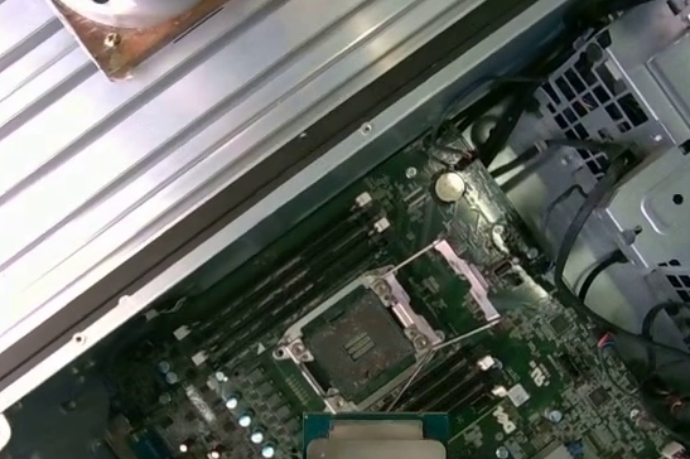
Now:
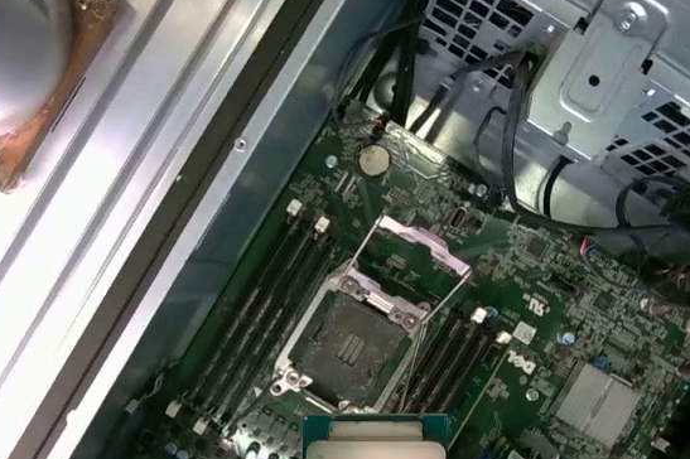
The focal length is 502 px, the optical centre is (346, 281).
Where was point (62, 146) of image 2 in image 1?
[175, 60]
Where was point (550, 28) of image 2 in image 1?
[658, 137]
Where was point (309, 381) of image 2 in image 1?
[311, 358]
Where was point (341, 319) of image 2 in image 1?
[361, 315]
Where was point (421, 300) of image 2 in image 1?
[439, 328]
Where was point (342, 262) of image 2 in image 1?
[384, 265]
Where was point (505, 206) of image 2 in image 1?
[547, 275]
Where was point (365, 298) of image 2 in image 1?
[391, 305]
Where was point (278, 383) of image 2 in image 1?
[282, 349]
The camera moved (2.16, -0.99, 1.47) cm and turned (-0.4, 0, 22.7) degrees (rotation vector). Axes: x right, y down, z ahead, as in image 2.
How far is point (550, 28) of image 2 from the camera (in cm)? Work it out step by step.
Match in image 1: (658, 137)
Lens distortion: small
Without the rotation = (658, 137) rotated by (0.4, 0, -22.7) degrees = (578, 24)
Shift in x = 578 - 550 = 28 px
Pixels from centre = 578 - 346 = 232 px
Depth = (focal length · move right - pixels from centre · move ahead) / shift = (502 · 2.16 - 232 · 1.47) / 28 = (1084.32 - 341.04) / 28 = 743.28 / 28 = 26.5 cm
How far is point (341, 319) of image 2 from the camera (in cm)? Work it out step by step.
Match in image 1: (361, 315)
Lens distortion: small
Without the rotation = (361, 315) rotated by (0.4, 0, -22.7) degrees = (372, 303)
Shift in x = 372 - 341 = 31 px
Pixels from centre = 372 - 346 = 26 px
Depth = (focal length · move right - pixels from centre · move ahead) / shift = (502 · 2.16 - 26 · 1.47) / 31 = (1084.32 - 38.22) / 31 = 1046.1 / 31 = 33.7 cm
